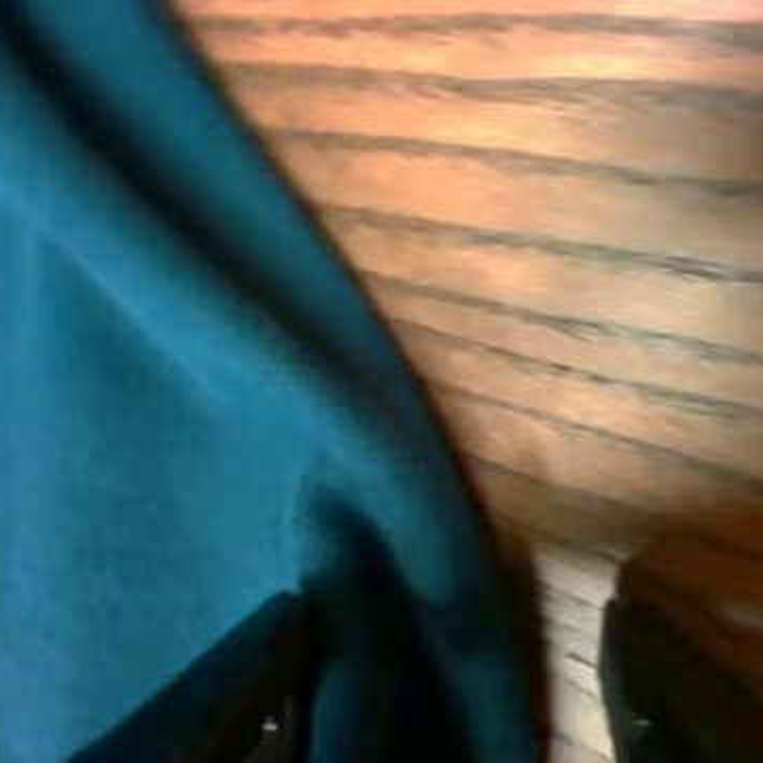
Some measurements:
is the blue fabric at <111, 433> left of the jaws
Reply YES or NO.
YES

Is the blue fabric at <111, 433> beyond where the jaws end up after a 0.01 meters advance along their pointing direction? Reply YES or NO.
YES

